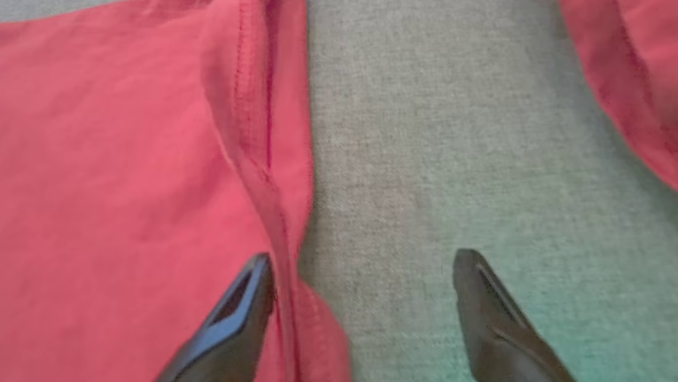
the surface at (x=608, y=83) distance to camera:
12 cm
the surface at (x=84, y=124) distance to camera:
16 cm
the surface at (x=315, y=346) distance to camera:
10 cm
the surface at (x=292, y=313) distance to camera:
10 cm
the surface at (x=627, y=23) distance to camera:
10 cm
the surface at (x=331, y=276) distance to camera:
12 cm
